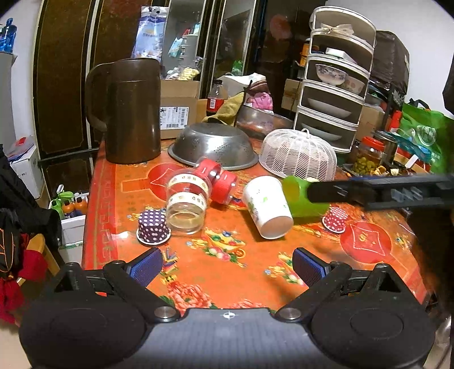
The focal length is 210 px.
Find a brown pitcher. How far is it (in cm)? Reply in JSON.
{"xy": [122, 90], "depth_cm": 37.7}
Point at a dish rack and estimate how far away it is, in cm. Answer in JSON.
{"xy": [328, 110], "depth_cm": 59.2}
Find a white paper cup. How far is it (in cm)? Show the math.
Position in the image: (264, 197)
Edge pixels: (255, 178), (283, 235)
Apparent span = √((283 - 255)² + (235 - 178)²) = 64 px
Physical span ≈ 9.7 cm
Distance from the camera = focal length × physical span / apparent span = 210 × 9.7 / 64 = 31.8 cm
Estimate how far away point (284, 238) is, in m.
0.32
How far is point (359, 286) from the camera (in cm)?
8.3
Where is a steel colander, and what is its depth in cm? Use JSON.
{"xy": [224, 144], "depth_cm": 49.9}
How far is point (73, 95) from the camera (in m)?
0.72
